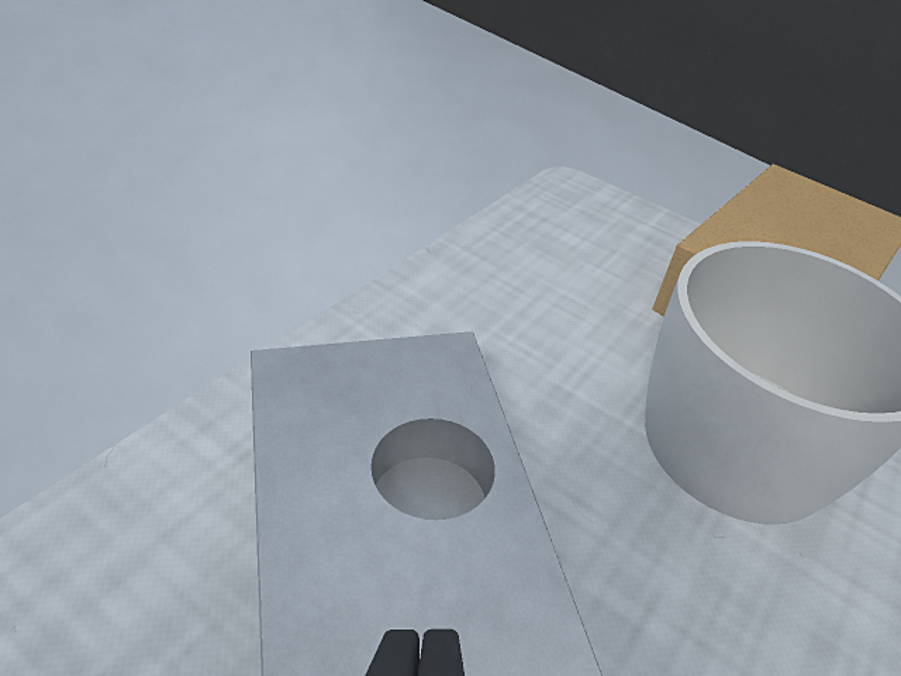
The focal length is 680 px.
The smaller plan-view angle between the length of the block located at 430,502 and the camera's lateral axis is 77°.
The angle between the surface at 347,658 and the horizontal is 0°.
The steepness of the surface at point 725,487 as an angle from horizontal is 79°.
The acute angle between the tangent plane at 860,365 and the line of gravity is 5°.
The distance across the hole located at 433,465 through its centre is 37 mm.
